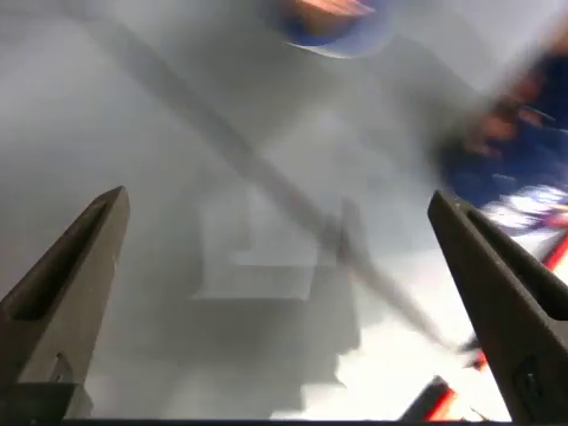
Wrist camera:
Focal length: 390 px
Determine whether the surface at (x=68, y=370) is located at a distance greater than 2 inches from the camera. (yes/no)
Yes
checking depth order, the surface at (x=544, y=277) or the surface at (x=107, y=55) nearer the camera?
It's the surface at (x=544, y=277).
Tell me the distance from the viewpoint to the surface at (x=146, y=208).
Somewhere near 7.9 inches.
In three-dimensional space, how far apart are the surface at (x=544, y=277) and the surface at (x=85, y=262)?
Roughly 4.2 inches in a straight line.
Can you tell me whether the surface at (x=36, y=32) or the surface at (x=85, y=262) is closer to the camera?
It looks like the surface at (x=85, y=262) is nearer.
